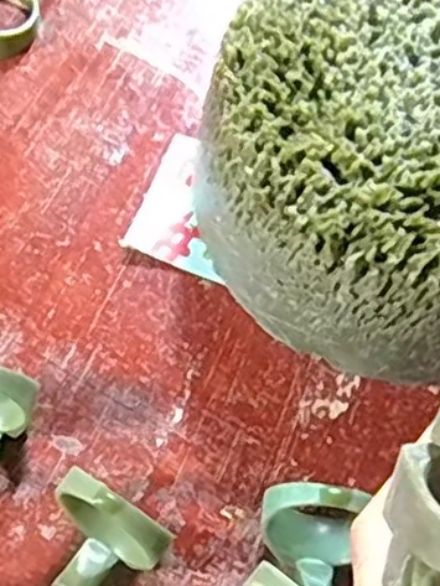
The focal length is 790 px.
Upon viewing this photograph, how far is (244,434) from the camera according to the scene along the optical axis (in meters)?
0.19

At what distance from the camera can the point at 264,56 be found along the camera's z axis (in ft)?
0.59

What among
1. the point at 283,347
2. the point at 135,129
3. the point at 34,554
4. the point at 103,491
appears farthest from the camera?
the point at 135,129

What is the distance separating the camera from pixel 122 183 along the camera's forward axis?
0.22 meters

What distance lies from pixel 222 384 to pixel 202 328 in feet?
0.05

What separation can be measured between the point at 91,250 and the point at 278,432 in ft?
0.22

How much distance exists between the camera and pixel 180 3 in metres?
0.24

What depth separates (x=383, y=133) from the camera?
6.72 inches

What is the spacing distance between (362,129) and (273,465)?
0.257 ft

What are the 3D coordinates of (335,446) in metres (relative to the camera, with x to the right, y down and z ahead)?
(0.028, 0.037, 0.188)

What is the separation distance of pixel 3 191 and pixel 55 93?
0.03m

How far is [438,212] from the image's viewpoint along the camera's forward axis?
167mm

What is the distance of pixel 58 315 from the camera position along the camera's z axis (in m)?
0.20

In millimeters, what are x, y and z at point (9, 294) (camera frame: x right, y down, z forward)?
(-54, 1, 203)

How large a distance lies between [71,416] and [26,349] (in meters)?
0.02

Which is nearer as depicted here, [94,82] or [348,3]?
[348,3]

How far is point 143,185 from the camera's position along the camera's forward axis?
21.7cm

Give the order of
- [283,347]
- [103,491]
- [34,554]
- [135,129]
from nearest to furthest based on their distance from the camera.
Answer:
[103,491] → [34,554] → [283,347] → [135,129]

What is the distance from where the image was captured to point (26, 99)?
227 millimetres

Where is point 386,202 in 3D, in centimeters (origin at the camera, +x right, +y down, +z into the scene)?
(3.4, -1.8, 16.4)

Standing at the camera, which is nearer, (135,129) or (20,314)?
(20,314)

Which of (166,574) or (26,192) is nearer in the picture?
(166,574)
